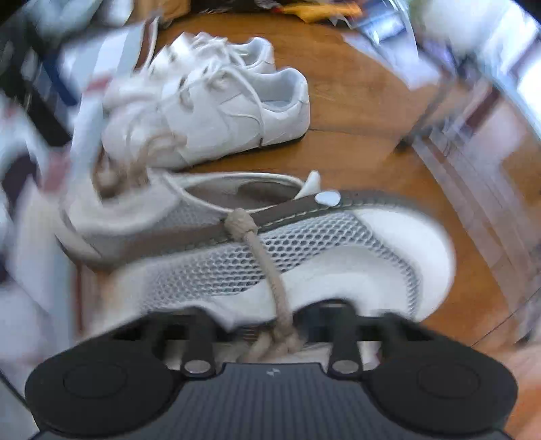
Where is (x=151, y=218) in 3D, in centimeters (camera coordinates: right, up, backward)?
(-7.8, 1.0, -15.4)

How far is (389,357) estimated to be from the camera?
0.184 feet

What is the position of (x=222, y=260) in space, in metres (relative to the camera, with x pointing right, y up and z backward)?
(-0.022, -0.012, -0.116)

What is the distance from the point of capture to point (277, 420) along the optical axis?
0.038 m

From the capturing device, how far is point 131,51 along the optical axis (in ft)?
1.086

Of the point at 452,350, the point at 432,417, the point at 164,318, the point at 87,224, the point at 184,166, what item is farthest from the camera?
the point at 184,166

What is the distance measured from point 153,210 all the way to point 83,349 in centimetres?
11.6

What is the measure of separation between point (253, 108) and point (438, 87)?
58.3cm

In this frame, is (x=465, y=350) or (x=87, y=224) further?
(x=87, y=224)

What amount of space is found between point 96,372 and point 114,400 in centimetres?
1.1

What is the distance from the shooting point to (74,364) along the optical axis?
4.4cm

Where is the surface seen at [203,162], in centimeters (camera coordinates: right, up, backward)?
(-7.2, 7.7, -26.0)

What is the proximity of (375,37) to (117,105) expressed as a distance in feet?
2.373

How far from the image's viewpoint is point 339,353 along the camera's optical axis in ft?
0.203

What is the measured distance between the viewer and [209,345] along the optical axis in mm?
66

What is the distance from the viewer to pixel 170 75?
0.766 feet

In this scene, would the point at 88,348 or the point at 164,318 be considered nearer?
the point at 88,348

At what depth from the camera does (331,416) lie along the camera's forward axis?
0.039m

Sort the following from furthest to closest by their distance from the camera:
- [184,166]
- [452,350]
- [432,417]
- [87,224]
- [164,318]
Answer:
[184,166]
[87,224]
[164,318]
[452,350]
[432,417]

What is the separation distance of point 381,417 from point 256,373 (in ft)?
0.102

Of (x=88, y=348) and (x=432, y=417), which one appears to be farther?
(x=88, y=348)

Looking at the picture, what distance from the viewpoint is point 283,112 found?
24.6 cm

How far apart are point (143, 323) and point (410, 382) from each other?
0.083 metres
